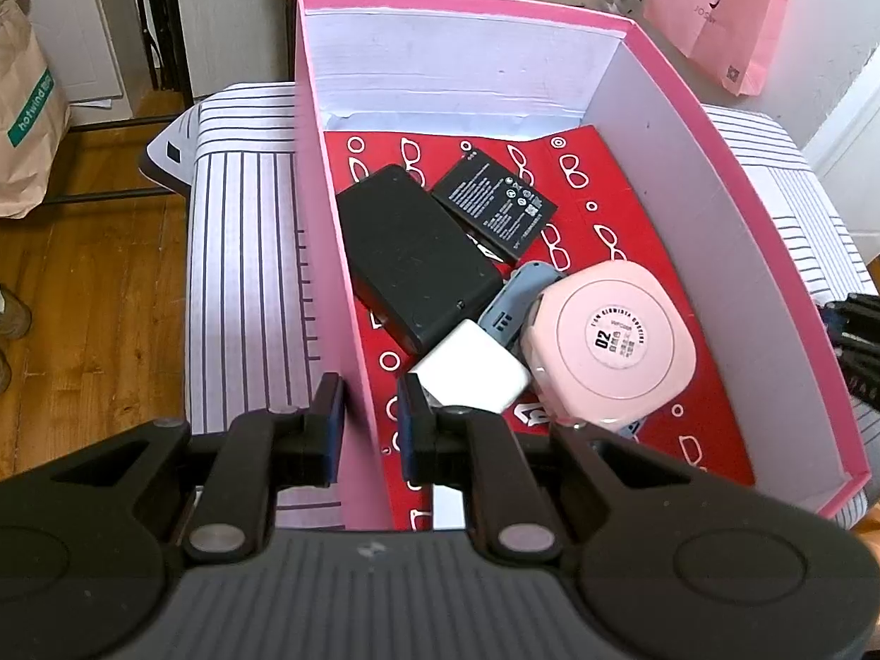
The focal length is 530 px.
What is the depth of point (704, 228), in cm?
24.4
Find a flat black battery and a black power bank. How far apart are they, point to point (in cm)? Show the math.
Flat black battery: at (496, 202), depth ≈ 29.7 cm
Black power bank: at (411, 258), depth ≈ 26.0 cm
Gap in the image plane ≈ 6.2 cm
Depth gap = 29.7 − 26.0 = 3.7 cm
Straight-line distance = √(gap in the image plane² + depth gap²) = √(6.2² + 3.7²) = 7.2 cm
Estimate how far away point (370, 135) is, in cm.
31.0
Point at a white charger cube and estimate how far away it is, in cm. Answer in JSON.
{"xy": [468, 378], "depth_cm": 22.6}
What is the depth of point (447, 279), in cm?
25.7
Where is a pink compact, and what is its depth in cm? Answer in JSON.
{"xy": [616, 343], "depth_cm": 21.1}
